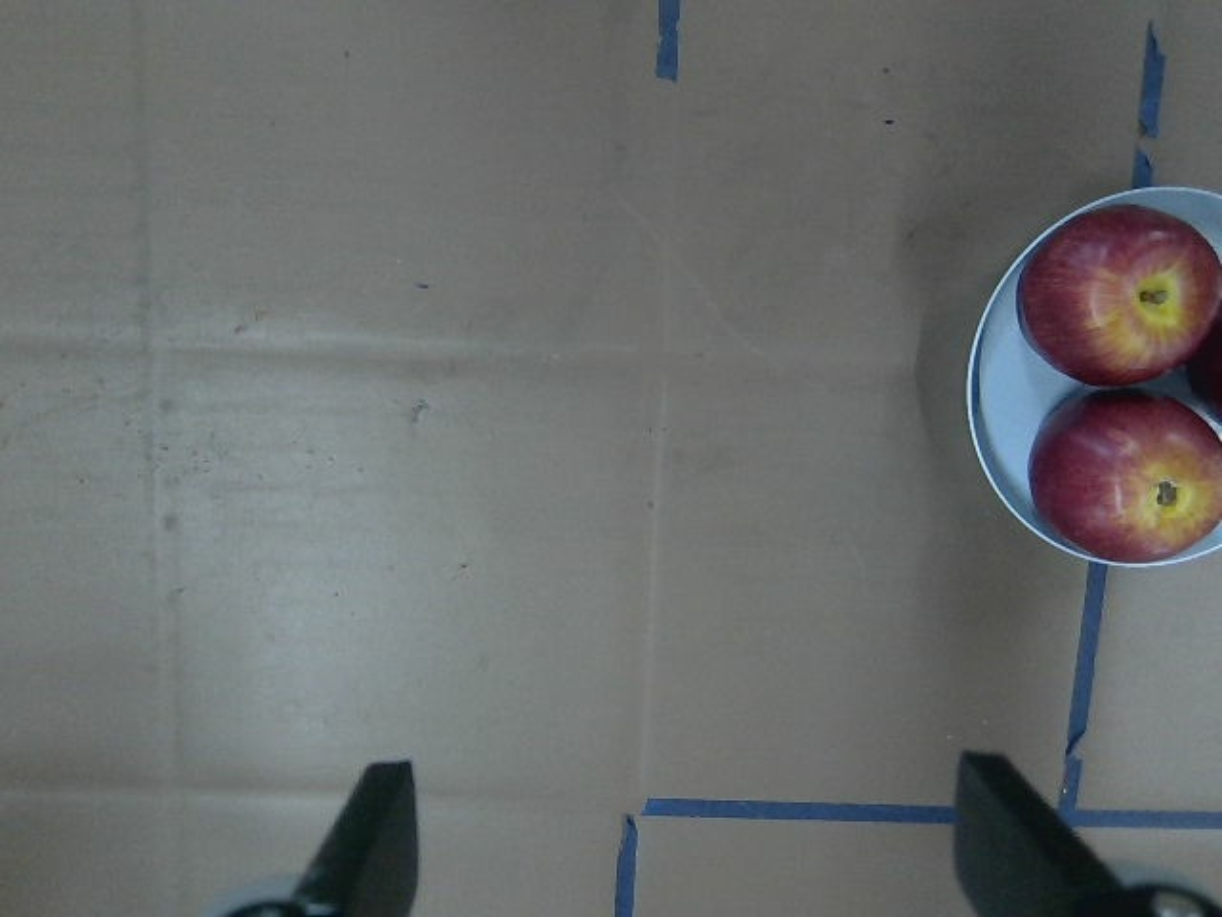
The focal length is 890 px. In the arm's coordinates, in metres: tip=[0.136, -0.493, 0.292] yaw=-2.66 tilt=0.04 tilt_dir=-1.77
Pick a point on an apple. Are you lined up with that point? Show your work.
Apple: at (1121, 287)
Spot straight below the gripper: (630, 533)
Error right in the image ~ 0.203 m
Error up in the image ~ 0.110 m
Image right, in the arm's axes = (cos(yaw), sin(yaw)) = (cos(-2.66), sin(-2.66)) = (-0.886, -0.463)
Image up, in the arm's axes = (-sin(yaw), cos(yaw)) = (0.463, -0.886)
Move = error right * image right + error up * image up = 0.203 * (-0.886, -0.463) + 0.110 * (0.463, -0.886) = (-0.129, -0.191) m
Goal = tip + move = (0.136, -0.493) + (-0.129, -0.191) = (0.007, -0.684) m
Distance to move = sqrt((-0.129)**2 + (-0.191)**2) = 0.230 m
Lined up (within 0.02 m)? 0.230 >= 0.02, so no
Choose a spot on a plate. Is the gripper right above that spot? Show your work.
Plate: at (1016, 386)
Spot straight below the gripper: (630, 533)
Error right in the image ~ 0.190 m
Error up in the image ~ 0.070 m
Image right, in the arm's axes = (cos(yaw), sin(yaw)) = (cos(-2.66), sin(-2.66)) = (-0.886, -0.463)
Image up, in the arm's axes = (-sin(yaw), cos(yaw)) = (0.463, -0.886)
Move = error right * image right + error up * image up = 0.190 * (-0.886, -0.463) + 0.070 * (0.463, -0.886) = (-0.136, -0.150) m
Goal = tip + move = (0.136, -0.493) + (-0.136, -0.150) = (0.000, -0.643) m
Distance to move = sqrt((-0.136)**2 + (-0.150)**2) = 0.202 m
Lined up (within 0.02 m)? 0.202 >= 0.02, so no
